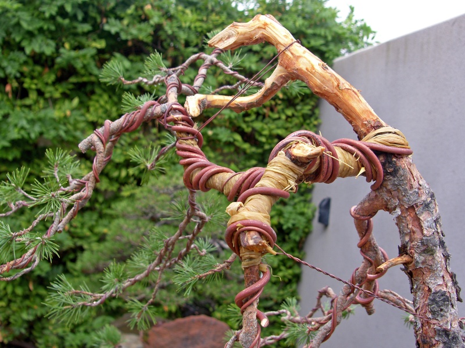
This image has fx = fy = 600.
Now find how far the small dark bracket on wall located at (324, 211) is from the curved branch located at (290, 70). I need it in millimeters. Roughly is fine. Answer in a sentence.
The distance separating the curved branch located at (290, 70) and the small dark bracket on wall located at (324, 211) is roughly 661 mm.
Set the gripper width for the small dark bracket on wall located at (324, 211): how wide is it? I need it in millimeters. Roughly is fine. Answer in a sentence.
The small dark bracket on wall located at (324, 211) has a width of 20 mm.
Which of the small dark bracket on wall located at (324, 211) and the curved branch located at (290, 70) is the physically bigger object? Answer in a sentence.
Physically, out of the curved branch located at (290, 70) and the small dark bracket on wall located at (324, 211), the larger is the curved branch.
Which is at a greater distance from the camera, the curved branch located at (290, 70) or the small dark bracket on wall located at (324, 211)? Answer in a sentence.
Between the curved branch located at (290, 70) and the small dark bracket on wall located at (324, 211), the object deeper in the scene is the small dark bracket on wall.
